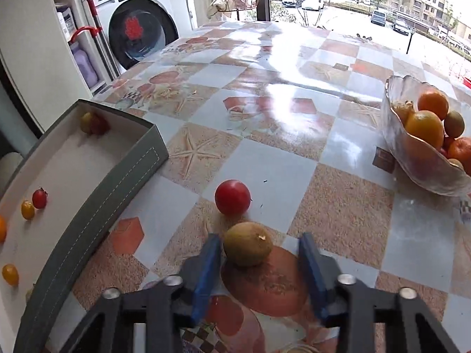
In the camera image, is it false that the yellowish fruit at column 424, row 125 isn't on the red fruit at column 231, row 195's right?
Yes.
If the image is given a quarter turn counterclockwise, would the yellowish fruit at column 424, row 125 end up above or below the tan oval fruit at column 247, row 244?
Above.
